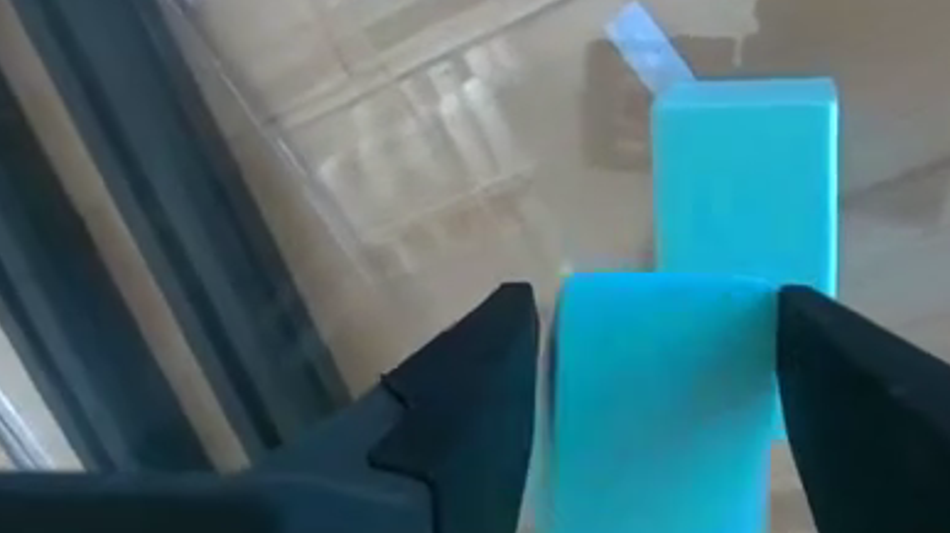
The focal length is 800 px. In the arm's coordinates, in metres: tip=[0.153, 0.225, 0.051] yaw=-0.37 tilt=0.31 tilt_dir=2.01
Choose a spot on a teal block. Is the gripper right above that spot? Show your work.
Teal block: at (664, 431)
Spot straight below the gripper: (654, 332)
Offset right in the image ≈ 0.002 m
Offset up in the image ≈ -0.013 m
Image right, in the arm's axes = (cos(yaw), sin(yaw)) = (cos(-0.37), sin(-0.37)) = (0.932, -0.362)
Image up, in the arm's axes = (-sin(yaw), cos(yaw)) = (0.362, 0.932)
Move = offset right × image right + offset up × image up = 0.002 × (0.932, -0.362) + (-0.013) × (0.362, 0.932) = (-0.003, -0.013) m
New position = tip + move = (0.153, 0.225) + (-0.003, -0.013) = (0.150, 0.212) m
Distance to move = √((-0.003)² + (-0.013)²) = 0.013 m
Lined up (within 0.02 m)? 0.013 < 0.02, so yes
